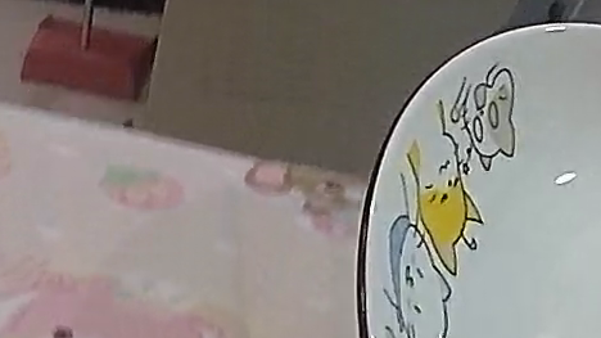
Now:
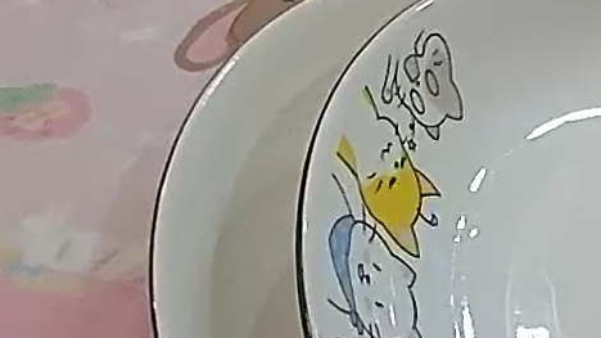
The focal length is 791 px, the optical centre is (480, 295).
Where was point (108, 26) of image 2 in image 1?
out of view
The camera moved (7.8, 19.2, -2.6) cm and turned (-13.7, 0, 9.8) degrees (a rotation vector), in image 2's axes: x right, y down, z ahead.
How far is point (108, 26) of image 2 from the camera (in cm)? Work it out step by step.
In image 1: out of view, so can't triangulate
Depth ≈ 20.7 cm
